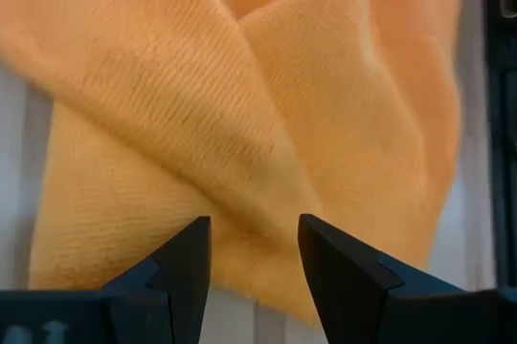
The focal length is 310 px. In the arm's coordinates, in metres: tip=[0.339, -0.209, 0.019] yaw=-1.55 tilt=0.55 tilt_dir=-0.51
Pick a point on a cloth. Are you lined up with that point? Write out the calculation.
Cloth: at (255, 111)
Spot straight below the gripper: (246, 228)
Gap right in the image ≈ 0.000 m
Gap up in the image ≈ 0.042 m
Image right, in the arm's axes = (cos(yaw), sin(yaw)) = (cos(-1.55), sin(-1.55)) = (0.021, -1.000)
Image up, in the arm's axes = (-sin(yaw), cos(yaw)) = (1.000, 0.021)
Move = gap right · image right + gap up · image up = 0.000 · (0.021, -1.000) + 0.042 · (1.000, 0.021) = (0.042, 0.001) m
Goal = tip + move = (0.339, -0.209) + (0.042, 0.001) = (0.381, -0.208) m
Distance to move = √(0.042² + 0.001²) = 0.042 m
Lined up (within 0.02 m)? 0.042 ≥ 0.02, so no
